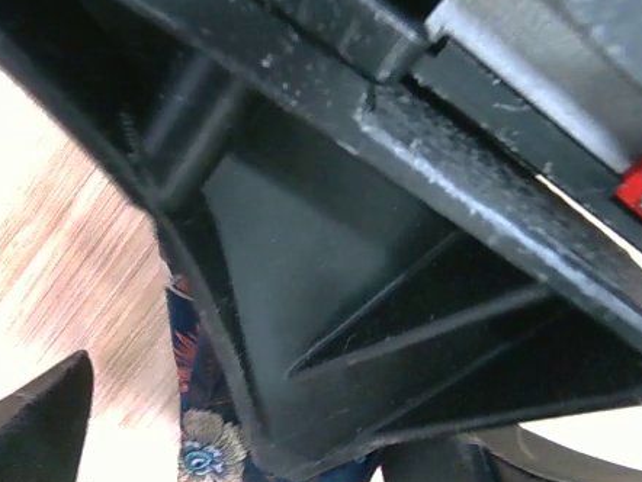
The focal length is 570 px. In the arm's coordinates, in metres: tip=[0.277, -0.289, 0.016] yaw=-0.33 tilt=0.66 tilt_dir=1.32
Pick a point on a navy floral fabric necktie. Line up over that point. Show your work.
Navy floral fabric necktie: pixel (218, 472)
Spot straight below the gripper: (234, 359)
Gap right in the picture ≈ -0.002 m
Gap up in the picture ≈ -0.019 m
Picture right, in the arm's axes = (cos(yaw), sin(yaw)) = (cos(-0.33), sin(-0.33)) = (0.946, -0.324)
Picture up, in the arm's axes = (-sin(yaw), cos(yaw)) = (0.324, 0.946)
Move = gap right × picture right + gap up × picture up = -0.002 × (0.946, -0.324) + (-0.019) × (0.324, 0.946) = (-0.008, -0.017) m
Target = tip + move = (0.277, -0.289) + (-0.008, -0.017) = (0.269, -0.306) m
Distance to move = √((-0.008)² + (-0.017)²) = 0.019 m
Lined up already (within 0.02 m)? 0.019 < 0.02, so yes
